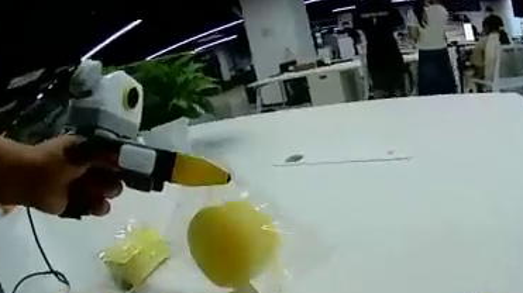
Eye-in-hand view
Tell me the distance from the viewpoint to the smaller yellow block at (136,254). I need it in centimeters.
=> Approximately 34.7 cm.
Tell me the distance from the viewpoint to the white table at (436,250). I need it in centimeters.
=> Approximately 30.3 cm.
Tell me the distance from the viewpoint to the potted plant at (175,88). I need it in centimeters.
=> Approximately 80.1 cm.
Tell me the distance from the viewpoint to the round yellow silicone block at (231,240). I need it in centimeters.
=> Approximately 23.9 cm.
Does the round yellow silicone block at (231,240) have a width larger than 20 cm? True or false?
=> False.
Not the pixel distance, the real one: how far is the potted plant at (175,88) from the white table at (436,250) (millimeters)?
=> Approximately 795 mm.
